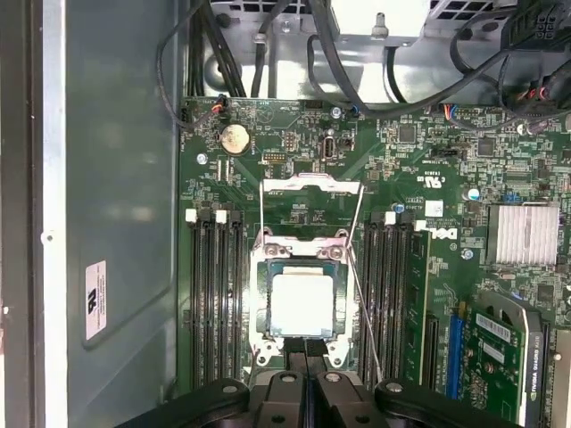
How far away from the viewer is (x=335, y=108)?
253mm

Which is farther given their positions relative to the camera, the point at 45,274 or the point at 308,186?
the point at 308,186

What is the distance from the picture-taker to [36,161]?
106 millimetres

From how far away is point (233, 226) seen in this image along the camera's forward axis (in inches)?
9.90

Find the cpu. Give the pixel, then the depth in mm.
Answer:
(302, 304), 254 mm

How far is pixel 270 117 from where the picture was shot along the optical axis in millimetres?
254

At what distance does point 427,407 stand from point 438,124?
0.21 meters

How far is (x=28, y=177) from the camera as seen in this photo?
0.350 ft

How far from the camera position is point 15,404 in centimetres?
11.1

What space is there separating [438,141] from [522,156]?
0.209 ft

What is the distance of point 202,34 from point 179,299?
0.20 m

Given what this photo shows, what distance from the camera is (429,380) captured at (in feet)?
0.86

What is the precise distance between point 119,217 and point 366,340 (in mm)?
191

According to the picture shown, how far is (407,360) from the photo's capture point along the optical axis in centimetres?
25.4

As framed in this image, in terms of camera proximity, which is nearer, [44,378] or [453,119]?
[44,378]

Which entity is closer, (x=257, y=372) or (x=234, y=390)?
(x=234, y=390)

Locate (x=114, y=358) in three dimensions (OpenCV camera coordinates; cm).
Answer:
(-8.3, 6.8, 16.9)

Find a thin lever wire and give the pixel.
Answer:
(366, 312)

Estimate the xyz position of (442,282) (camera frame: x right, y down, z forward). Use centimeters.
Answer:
(11.7, 4.8, 26.3)
